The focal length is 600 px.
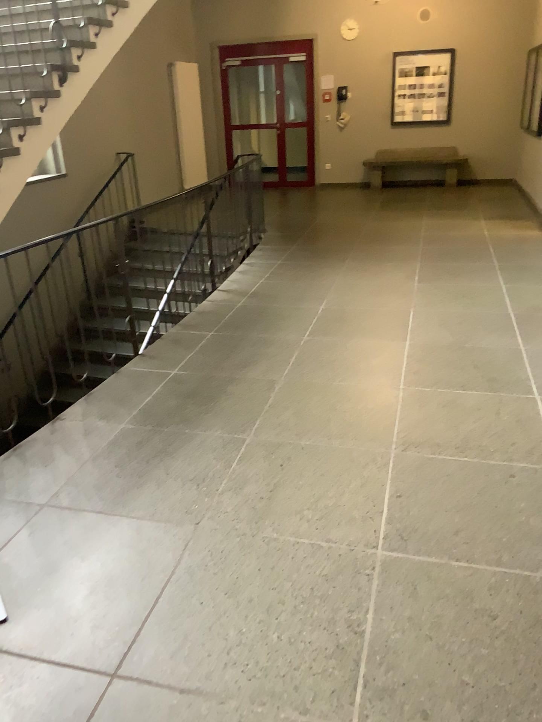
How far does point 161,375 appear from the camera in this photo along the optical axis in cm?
364

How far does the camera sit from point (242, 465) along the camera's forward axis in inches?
107

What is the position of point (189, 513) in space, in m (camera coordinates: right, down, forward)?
(-0.32, 0.65, 2.41)

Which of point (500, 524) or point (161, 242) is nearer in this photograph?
point (500, 524)

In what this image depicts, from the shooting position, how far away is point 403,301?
15.5ft

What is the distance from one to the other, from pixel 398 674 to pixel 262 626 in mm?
425

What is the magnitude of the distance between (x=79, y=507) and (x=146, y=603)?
65 centimetres

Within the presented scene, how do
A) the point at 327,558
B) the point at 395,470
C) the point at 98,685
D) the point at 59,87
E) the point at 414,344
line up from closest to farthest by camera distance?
the point at 98,685
the point at 327,558
the point at 395,470
the point at 414,344
the point at 59,87

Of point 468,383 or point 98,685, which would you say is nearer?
point 98,685

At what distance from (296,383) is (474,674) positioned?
196cm

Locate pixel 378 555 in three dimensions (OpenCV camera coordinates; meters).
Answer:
(0.38, 0.72, 2.12)

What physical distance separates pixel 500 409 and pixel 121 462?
191 centimetres

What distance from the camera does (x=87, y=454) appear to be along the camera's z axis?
2838 mm

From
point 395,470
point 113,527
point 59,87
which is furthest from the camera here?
point 59,87

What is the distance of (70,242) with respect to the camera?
334cm

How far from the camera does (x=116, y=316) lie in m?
3.77

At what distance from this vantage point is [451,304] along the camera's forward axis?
4641 mm

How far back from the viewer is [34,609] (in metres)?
1.97

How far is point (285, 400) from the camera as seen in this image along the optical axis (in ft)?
10.7

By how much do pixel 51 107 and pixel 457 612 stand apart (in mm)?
3948

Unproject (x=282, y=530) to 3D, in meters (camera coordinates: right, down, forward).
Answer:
(0.05, 0.68, 2.28)

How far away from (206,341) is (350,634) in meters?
2.59

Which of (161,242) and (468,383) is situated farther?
(161,242)
